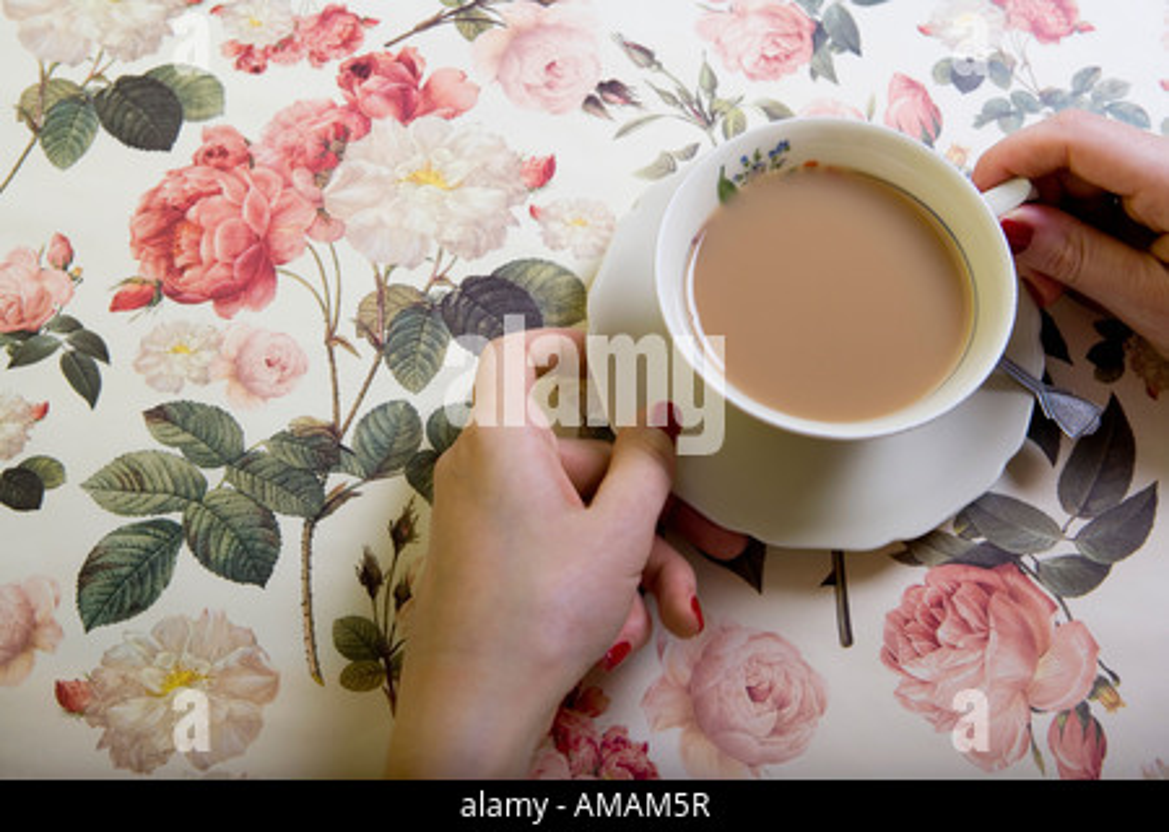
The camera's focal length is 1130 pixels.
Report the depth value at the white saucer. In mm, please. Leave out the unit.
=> 332
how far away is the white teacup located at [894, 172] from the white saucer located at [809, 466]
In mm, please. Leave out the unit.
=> 92
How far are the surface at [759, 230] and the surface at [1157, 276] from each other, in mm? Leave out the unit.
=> 129
